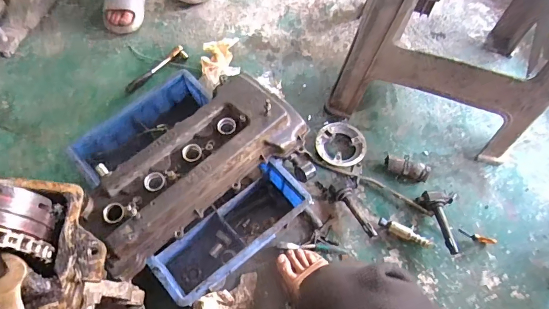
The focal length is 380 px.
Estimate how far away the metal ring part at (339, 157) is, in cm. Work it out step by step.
Opposite edges: (314, 144), (366, 144)
Physical size across the line of sight ≈ 12.8 cm
Size in the image = 366 - 314 = 52 px
Depth = focal length * physical size / size in the image = 380 * 12.8 / 52 = 93.5 cm
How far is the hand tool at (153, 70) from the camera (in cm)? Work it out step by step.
Opposite edges: (124, 90), (185, 52)
Physical size across the line of sight ≈ 19.2 cm
Size in the image = sqrt((185 - 124)^2 + (90 - 52)^2) = 72 px
Depth = focal length * physical size / size in the image = 380 * 19.2 / 72 = 101.3 cm
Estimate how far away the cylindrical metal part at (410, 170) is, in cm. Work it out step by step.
Opposite edges: (385, 159), (427, 179)
Physical size across the line of sight ≈ 11.1 cm
Size in the image = sqrt((427 - 385)^2 + (179 - 159)^2) = 47 px
Depth = focal length * physical size / size in the image = 380 * 11.1 / 47 = 89.7 cm
